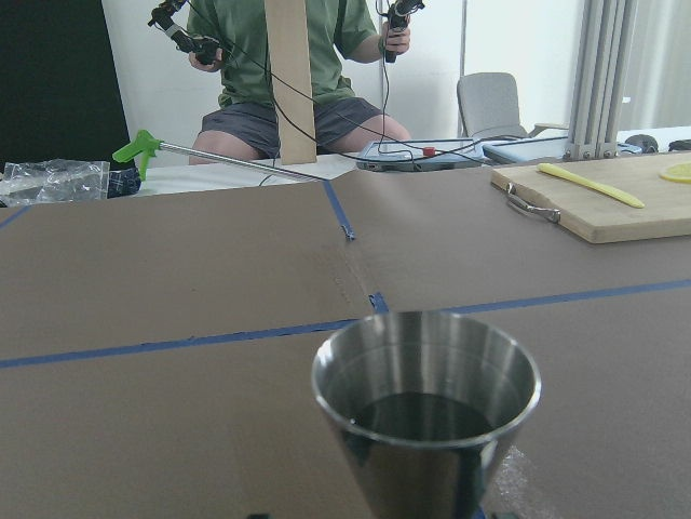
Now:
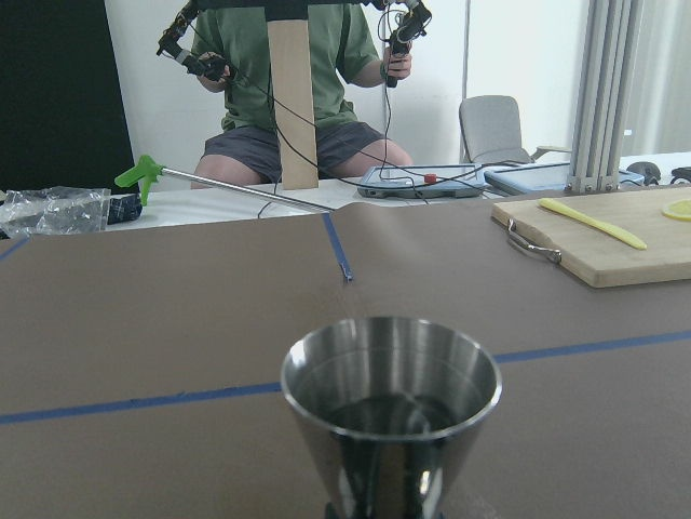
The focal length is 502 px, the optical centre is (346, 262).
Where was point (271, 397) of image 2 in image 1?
[279, 340]
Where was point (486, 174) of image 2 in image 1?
[484, 148]
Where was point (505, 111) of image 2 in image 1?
[503, 88]
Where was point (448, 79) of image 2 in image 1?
[446, 56]
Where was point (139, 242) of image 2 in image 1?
[142, 208]
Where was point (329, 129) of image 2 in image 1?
[328, 104]
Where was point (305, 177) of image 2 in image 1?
[303, 152]
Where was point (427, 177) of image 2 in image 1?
[425, 150]
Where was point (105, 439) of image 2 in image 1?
[119, 379]
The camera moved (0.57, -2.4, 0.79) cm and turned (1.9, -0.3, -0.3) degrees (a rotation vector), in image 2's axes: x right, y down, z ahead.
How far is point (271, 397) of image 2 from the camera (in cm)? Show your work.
Same point in image 1: (279, 340)
Lens distortion: small
Corrected for the turn = (279, 340) rotated by (-1.9, 0.3, 0.3) degrees = (281, 357)
Disparity in y = 357 - 397 = -40 px
Pixels from centre = 357 - 262 = 95 px
Depth = (focal length · move down - pixels from centre · move ahead) / disparity = (502 · (-2.4) - 95 · 0.79) / (-40) = (-1204.8 - 75.05) / (-40) = -1279.85 / (-40) = 32.0 cm
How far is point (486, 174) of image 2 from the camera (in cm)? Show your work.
Same point in image 1: (484, 148)
Lens distortion: small
Corrected for the turn = (484, 148) rotated by (-1.9, 0.3, 0.3) degrees = (486, 166)
Disparity in y = 166 - 174 = -8 px, too small to triangulate
Depth ≈ 122.8 cm
